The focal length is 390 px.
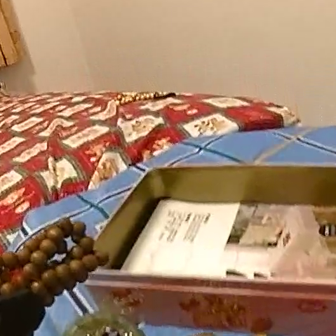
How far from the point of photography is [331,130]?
0.45 m

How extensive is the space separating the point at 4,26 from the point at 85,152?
1.87 m

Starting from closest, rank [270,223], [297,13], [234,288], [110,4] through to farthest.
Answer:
[234,288], [270,223], [297,13], [110,4]

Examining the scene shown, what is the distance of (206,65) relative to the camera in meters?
1.81

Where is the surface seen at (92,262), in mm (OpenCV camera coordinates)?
(-34, 41, 168)

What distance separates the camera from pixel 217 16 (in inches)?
64.39

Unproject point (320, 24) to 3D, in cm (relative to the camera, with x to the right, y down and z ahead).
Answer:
(53.4, -56.5, 131.2)

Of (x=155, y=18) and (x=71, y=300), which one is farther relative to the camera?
(x=155, y=18)

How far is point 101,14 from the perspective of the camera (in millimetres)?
2201

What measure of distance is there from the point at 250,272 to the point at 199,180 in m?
0.12

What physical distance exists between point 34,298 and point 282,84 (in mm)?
1552

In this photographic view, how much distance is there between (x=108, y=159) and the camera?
52.9cm

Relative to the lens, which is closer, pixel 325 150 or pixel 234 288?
pixel 234 288

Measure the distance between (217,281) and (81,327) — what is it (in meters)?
0.10

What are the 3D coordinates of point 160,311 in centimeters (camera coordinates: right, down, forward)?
(-0.6, 9.4, 24.5)

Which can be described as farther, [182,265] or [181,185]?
[181,185]

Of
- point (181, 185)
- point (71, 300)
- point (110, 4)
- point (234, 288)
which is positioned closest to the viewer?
point (234, 288)

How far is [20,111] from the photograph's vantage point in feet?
3.85

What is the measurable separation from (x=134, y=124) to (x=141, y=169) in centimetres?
19.0

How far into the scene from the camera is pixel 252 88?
168.0cm

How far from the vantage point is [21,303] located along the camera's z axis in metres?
0.15

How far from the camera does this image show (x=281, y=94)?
1580 mm

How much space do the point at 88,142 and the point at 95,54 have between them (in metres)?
1.95
